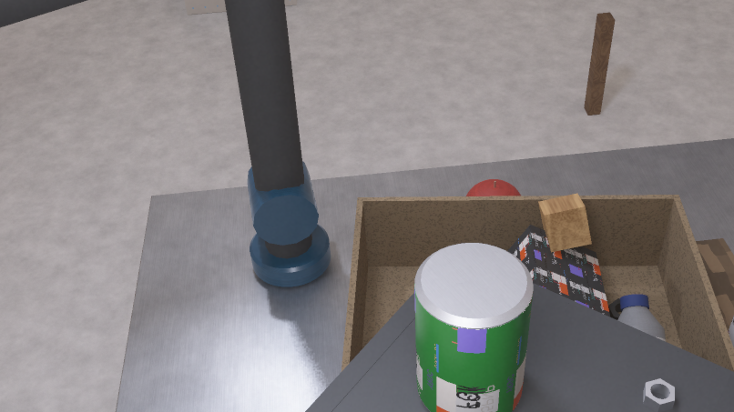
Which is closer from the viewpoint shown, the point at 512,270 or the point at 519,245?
the point at 512,270

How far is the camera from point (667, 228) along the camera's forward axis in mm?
1053

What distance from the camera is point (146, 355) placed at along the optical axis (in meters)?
1.036

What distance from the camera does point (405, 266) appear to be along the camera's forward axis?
1124mm

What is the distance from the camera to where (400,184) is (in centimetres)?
126.3

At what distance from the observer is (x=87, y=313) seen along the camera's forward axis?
6.551 feet

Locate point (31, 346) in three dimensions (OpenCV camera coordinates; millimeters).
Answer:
(-777, 325, 1928)

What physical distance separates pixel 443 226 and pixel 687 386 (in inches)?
20.41

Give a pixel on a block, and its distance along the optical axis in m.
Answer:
(565, 222), 0.978 m

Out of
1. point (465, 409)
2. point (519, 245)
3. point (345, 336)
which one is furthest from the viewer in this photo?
point (519, 245)

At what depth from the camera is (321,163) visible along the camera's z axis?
2.393 meters

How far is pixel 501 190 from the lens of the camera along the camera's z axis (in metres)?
1.121

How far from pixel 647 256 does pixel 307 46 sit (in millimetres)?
2002

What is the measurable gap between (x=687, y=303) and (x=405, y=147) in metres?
1.506

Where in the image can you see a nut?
(661,389)

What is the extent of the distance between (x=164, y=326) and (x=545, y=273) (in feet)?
1.596

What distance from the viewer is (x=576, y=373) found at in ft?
1.947

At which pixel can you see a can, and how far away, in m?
(472, 333), 0.496 m

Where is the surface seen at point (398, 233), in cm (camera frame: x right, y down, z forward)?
(4.1, 3.6, 108.5)

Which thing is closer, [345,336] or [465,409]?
[465,409]
